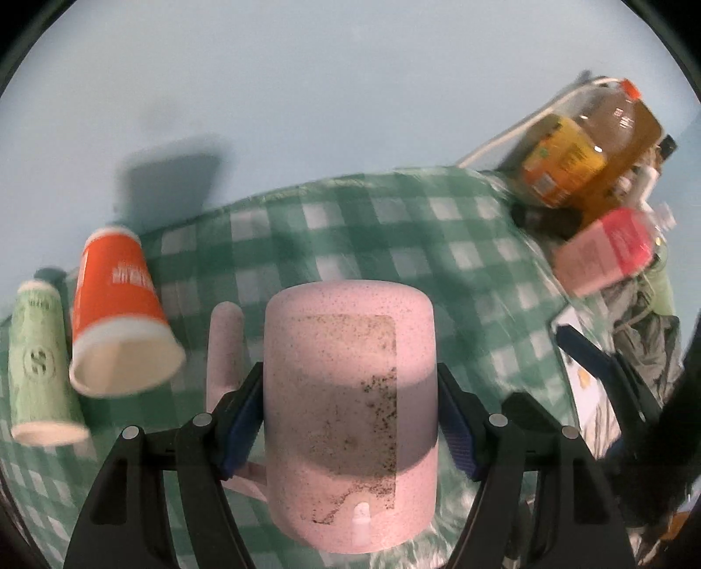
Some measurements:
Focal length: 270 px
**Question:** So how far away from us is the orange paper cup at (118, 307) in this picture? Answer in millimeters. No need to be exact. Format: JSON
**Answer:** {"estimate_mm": 109}

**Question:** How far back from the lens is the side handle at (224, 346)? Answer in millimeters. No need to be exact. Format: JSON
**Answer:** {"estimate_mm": 123}

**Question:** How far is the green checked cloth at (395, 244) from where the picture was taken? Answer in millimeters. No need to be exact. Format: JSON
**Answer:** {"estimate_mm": 245}

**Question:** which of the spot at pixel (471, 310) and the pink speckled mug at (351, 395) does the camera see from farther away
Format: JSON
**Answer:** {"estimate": "spot at pixel (471, 310)"}

